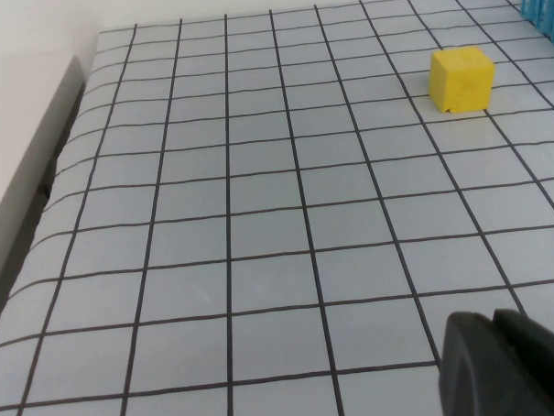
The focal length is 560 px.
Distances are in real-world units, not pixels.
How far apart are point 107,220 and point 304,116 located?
0.175 meters

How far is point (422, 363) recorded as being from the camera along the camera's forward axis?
261 mm

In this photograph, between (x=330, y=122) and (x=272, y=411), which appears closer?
(x=272, y=411)

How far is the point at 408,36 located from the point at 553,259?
0.312 metres

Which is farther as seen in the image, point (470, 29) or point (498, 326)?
point (470, 29)

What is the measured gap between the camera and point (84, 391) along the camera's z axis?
0.262m

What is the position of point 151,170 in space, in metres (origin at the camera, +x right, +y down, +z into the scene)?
(-0.090, -0.027, 0.400)

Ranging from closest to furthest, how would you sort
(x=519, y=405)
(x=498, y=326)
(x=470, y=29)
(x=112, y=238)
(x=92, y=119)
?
(x=519, y=405), (x=498, y=326), (x=112, y=238), (x=92, y=119), (x=470, y=29)

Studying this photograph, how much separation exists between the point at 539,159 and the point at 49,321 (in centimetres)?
32.0

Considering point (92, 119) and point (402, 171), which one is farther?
point (92, 119)

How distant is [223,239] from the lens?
33.7 cm

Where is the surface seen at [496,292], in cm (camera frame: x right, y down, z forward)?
(11.4, 4.4, 29.1)

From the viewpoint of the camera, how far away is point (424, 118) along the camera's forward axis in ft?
1.405

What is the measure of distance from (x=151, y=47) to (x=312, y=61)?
173 millimetres

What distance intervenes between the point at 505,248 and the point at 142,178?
240 mm

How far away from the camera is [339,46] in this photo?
1.780 feet

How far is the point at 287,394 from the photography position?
0.253m

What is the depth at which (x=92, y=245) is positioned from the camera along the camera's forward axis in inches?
13.46

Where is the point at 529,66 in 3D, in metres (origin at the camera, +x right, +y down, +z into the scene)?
(0.216, -0.121, 0.481)

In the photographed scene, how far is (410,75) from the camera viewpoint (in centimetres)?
48.5

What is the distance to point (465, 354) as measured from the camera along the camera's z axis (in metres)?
0.095

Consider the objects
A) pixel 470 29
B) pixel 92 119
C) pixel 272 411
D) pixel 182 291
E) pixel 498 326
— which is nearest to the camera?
pixel 498 326

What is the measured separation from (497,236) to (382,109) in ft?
0.525
